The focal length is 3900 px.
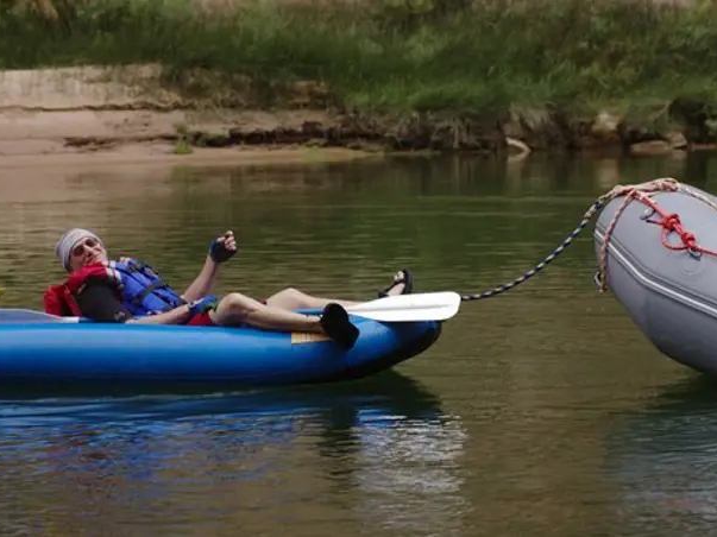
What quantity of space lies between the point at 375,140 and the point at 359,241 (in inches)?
1202

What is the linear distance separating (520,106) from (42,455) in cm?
4957

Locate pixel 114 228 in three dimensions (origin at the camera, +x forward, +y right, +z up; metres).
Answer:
(38.13, -2.38, 0.39)

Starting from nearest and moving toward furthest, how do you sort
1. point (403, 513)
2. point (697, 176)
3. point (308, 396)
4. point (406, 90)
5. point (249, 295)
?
point (403, 513) < point (308, 396) < point (249, 295) < point (697, 176) < point (406, 90)

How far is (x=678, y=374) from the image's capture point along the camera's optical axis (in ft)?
66.3

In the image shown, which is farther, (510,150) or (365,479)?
(510,150)

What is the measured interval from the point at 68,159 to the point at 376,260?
1023 inches

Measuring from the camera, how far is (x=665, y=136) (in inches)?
2625

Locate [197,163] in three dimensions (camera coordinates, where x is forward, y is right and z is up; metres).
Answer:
(58.57, -2.41, 1.58)

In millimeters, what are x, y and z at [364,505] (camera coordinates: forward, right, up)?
(14742, 22, -897)

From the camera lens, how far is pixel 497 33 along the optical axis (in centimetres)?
6993

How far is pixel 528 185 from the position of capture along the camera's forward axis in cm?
4940

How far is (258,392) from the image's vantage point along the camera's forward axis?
19.4 m

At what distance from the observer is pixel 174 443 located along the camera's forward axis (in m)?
17.2

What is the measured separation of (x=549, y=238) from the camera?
34.9m

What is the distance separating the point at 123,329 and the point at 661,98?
48.4 metres

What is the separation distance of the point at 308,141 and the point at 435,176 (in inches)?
360

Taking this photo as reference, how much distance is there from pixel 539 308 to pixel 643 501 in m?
10.6

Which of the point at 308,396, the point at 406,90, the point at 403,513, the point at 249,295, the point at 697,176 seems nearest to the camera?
the point at 403,513

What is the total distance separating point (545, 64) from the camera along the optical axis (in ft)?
227

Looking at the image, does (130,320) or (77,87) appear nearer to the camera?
(130,320)

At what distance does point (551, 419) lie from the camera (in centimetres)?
1797

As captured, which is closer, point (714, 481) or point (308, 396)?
point (714, 481)
